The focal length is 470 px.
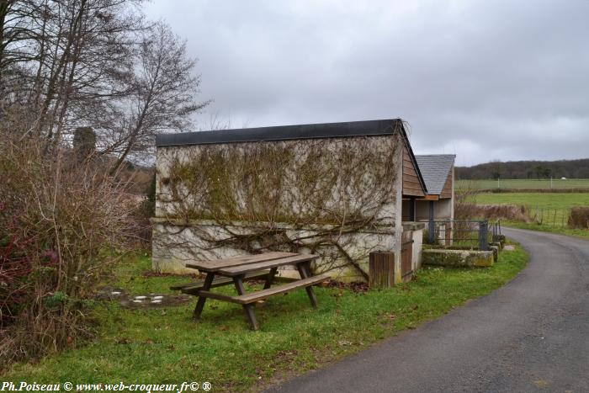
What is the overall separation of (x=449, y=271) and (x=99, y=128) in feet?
36.6

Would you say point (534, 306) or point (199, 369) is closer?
point (199, 369)

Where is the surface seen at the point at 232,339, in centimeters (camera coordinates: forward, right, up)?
(561, -74, -171)

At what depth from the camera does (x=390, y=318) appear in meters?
6.76

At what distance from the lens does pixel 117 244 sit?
5.87 m

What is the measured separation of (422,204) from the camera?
17938 mm

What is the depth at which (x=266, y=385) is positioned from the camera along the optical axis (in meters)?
4.30

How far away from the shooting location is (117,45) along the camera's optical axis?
48.0ft

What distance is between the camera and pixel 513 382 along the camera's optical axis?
14.5 feet

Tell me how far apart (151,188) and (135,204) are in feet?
33.3

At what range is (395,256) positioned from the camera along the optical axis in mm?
9422

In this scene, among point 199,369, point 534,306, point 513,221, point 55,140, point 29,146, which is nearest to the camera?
point 199,369

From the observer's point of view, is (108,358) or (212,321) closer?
(108,358)

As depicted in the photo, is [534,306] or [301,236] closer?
[534,306]

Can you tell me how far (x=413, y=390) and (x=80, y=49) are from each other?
1391 cm

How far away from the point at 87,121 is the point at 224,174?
581 centimetres

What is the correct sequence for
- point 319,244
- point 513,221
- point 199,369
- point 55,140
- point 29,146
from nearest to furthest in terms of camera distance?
1. point 199,369
2. point 29,146
3. point 55,140
4. point 319,244
5. point 513,221

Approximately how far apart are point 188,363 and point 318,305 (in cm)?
325

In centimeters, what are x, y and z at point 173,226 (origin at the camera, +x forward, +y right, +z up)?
(1177, -304, -76)

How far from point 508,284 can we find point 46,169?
8.90m

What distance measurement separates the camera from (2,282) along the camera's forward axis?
478cm

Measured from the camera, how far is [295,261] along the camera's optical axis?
741 cm

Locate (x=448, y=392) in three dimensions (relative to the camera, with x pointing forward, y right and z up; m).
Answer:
(4.18, 1.38, -1.75)
